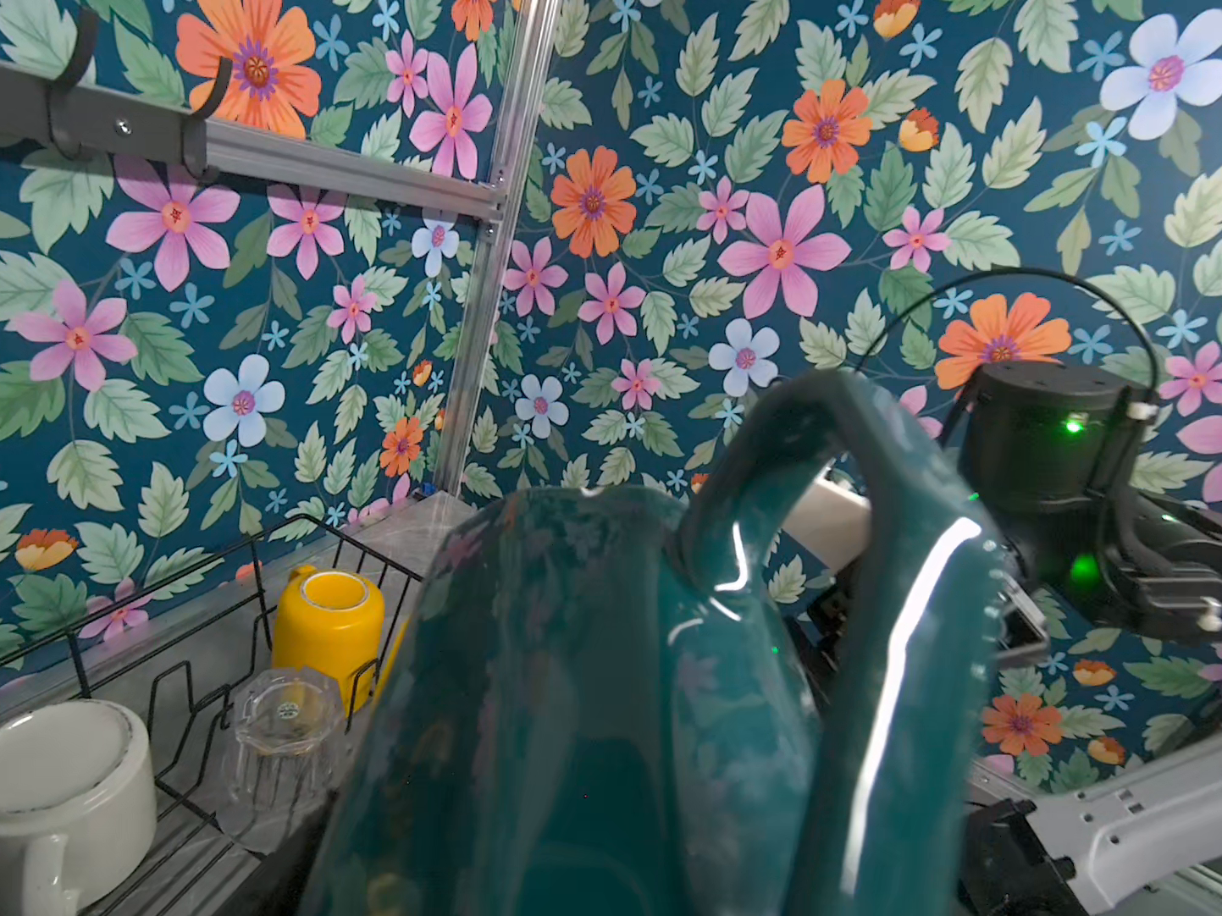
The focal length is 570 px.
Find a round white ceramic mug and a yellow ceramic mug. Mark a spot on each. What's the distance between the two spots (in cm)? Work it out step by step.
Round white ceramic mug: pixel (52, 791), depth ≈ 30.1 cm
Yellow ceramic mug: pixel (329, 619), depth ≈ 43.6 cm
Difference in the image plane ≈ 10.5 cm
Depth difference = 43.6 - 30.1 = 13.5 cm
Straight-line distance = √(difference in the image plane² + depth difference²) = √(10.5² + 13.5²) = 17.1 cm
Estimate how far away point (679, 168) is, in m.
0.672
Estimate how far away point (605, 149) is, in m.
0.698
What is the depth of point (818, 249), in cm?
64.3
